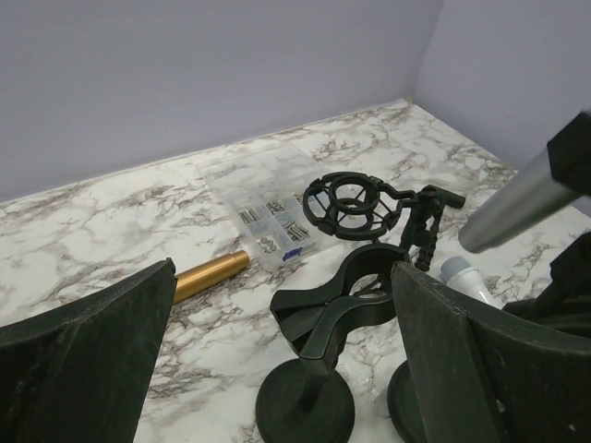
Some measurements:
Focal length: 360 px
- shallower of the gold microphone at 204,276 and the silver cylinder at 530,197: the silver cylinder
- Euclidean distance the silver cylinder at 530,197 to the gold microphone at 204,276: 38.0 centimetres
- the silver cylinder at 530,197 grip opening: 3.0 centimetres
